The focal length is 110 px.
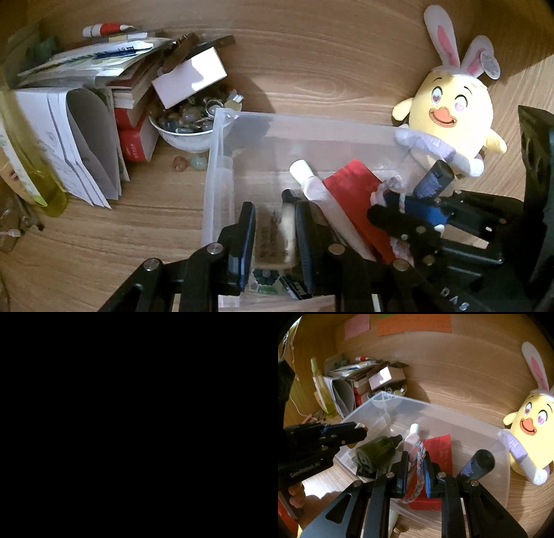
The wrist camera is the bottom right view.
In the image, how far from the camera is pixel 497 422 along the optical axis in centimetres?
23.3

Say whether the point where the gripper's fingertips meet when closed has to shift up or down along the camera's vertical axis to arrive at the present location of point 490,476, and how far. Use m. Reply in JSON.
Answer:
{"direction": "down", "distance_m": 0.057}

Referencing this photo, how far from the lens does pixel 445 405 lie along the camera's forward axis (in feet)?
0.93

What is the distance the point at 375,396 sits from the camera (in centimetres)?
19.9

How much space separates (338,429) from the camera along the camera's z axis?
11.0 cm

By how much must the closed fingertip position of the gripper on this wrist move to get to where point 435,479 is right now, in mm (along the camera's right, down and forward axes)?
(15, 3, -55)

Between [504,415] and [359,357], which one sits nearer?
[504,415]

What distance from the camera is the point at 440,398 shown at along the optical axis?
28.0 centimetres

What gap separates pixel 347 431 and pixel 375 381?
178 mm

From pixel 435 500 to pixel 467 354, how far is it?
27.4 centimetres

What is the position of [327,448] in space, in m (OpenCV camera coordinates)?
(-0.077, 0.018, 0.071)

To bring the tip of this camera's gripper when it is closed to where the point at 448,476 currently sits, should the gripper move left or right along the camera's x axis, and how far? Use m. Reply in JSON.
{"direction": "right", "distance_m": 0.026}

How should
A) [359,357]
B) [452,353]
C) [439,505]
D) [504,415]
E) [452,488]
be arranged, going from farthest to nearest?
1. [359,357]
2. [504,415]
3. [452,353]
4. [439,505]
5. [452,488]

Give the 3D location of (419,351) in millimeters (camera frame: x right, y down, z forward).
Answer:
(14, -190, 214)

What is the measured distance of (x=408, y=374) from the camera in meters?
0.27

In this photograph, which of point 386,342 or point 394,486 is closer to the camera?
point 394,486

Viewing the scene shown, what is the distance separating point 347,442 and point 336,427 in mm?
29

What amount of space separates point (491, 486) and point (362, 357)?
0.49m

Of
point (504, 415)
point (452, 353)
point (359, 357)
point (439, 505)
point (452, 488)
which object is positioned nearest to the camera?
point (452, 488)

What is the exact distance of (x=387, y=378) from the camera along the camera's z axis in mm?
223

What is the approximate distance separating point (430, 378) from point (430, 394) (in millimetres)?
46

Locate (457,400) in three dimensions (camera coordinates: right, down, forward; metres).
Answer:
(0.115, -0.075, 0.259)

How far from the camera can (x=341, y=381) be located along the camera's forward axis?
0.665 ft

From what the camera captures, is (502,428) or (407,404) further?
(502,428)

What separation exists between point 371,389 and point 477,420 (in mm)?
269

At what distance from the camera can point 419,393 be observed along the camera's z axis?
11.71 inches

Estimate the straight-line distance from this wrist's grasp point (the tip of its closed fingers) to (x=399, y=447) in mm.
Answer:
76
